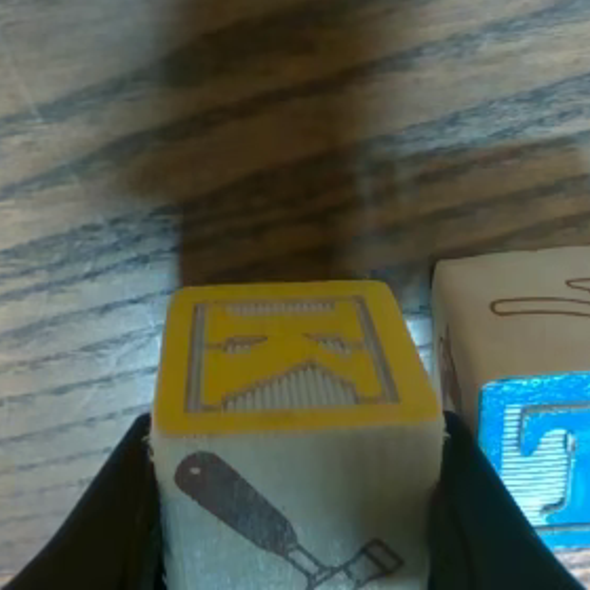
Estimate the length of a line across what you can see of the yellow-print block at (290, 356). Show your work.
Actual size ~ 3.1 cm
Edges: (163, 361), (416, 353)
Apparent size = sqrt((416 - 163)**2 + (361 - 353)**2) = 253 px
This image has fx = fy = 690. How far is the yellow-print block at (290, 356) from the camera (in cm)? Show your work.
Distance from the camera = focal length * actual size / apparent size = 690 * 3.1 / 253 = 8.5 cm
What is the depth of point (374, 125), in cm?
9.8
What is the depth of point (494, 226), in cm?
10.5
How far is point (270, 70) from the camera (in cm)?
9.5
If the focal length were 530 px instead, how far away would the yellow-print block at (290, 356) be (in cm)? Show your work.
Distance from the camera = focal length * actual size / apparent size = 530 * 3.1 / 253 = 6.5 cm
